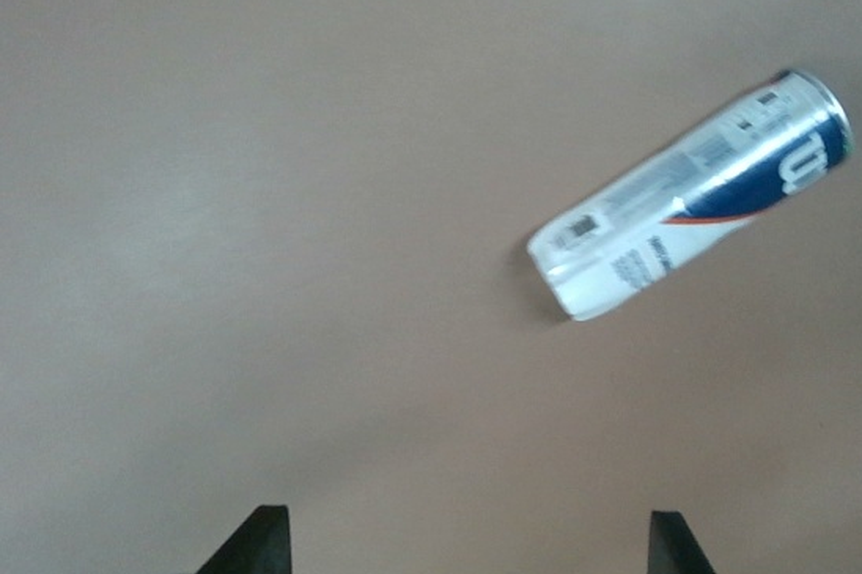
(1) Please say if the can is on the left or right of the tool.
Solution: Right.
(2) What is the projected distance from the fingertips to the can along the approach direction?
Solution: Approximately 23.8 cm.
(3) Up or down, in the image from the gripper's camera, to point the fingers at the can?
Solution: Up.
